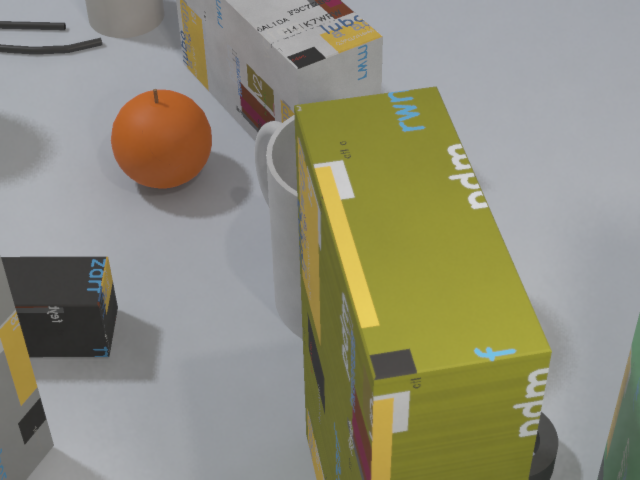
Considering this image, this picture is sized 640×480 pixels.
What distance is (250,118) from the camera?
83.8 centimetres

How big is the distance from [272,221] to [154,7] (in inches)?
12.77

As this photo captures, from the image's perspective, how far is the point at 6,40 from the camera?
0.94m

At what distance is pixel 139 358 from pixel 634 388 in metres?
0.30

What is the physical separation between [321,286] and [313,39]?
295mm

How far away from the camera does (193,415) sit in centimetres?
67.9

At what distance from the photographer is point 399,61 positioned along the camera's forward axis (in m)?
0.91

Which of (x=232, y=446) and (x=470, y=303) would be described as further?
(x=232, y=446)

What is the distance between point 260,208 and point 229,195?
0.03 metres

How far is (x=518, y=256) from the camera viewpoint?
0.77 metres

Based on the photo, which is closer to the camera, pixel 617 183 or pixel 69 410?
pixel 69 410

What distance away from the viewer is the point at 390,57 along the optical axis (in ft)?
3.01

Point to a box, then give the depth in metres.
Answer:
(278, 55), 0.756 metres

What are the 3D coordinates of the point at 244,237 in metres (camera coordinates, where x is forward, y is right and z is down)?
(0.780, -0.049, -0.002)

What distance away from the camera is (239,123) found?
861mm

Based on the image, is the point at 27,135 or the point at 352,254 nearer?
the point at 352,254

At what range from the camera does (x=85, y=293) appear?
2.241ft

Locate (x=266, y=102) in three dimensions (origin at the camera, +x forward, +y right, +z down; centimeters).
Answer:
(80.2, -3.5, -9.1)
